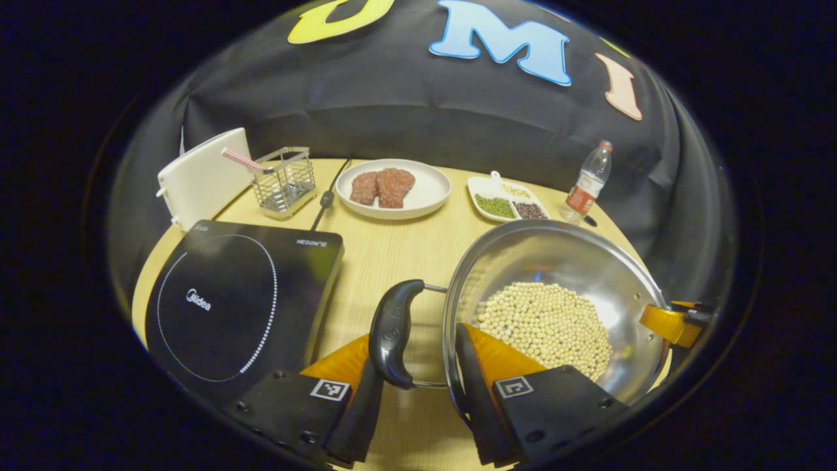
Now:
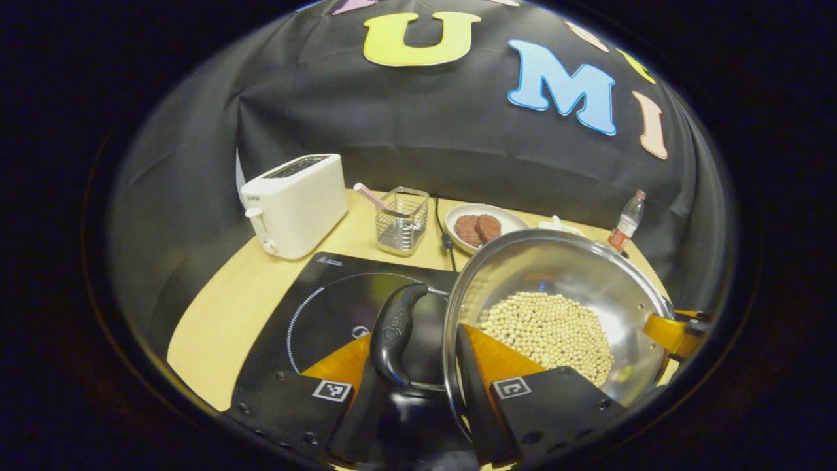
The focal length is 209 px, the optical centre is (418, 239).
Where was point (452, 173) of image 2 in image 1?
[364, 130]
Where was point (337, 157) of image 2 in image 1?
[240, 130]
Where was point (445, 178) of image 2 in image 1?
[358, 137]
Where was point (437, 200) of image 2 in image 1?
[348, 161]
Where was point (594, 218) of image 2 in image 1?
[549, 177]
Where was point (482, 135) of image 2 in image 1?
[395, 86]
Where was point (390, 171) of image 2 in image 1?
[300, 137]
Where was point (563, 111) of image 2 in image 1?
[500, 59]
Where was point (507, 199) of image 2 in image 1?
[433, 154]
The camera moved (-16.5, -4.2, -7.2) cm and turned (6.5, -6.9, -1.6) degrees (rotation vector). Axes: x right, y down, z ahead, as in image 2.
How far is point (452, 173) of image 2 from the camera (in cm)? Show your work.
Match in image 1: (364, 130)
Lens distortion: too large to triangulate
Estimated depth ≈ 56.1 cm
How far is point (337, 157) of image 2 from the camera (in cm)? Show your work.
Match in image 1: (240, 130)
Lens distortion: too large to triangulate
Estimated depth ≈ 42.3 cm
